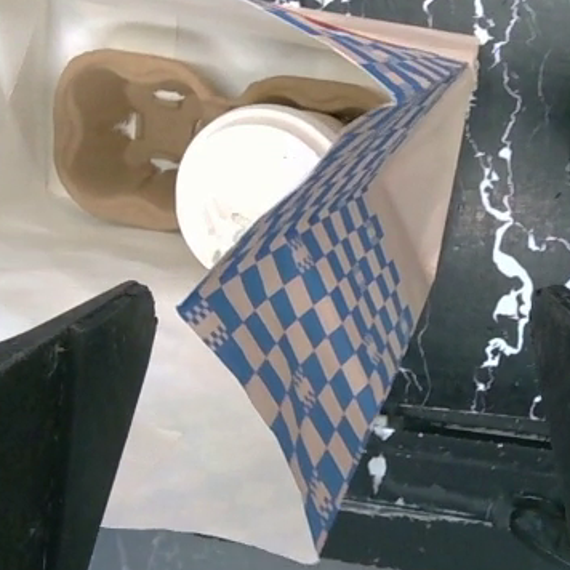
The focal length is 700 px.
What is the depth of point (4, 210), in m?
0.41
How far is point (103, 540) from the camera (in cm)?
56.6
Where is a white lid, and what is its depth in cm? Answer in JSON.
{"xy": [252, 154], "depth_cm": 31.5}
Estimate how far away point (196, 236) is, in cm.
32.9
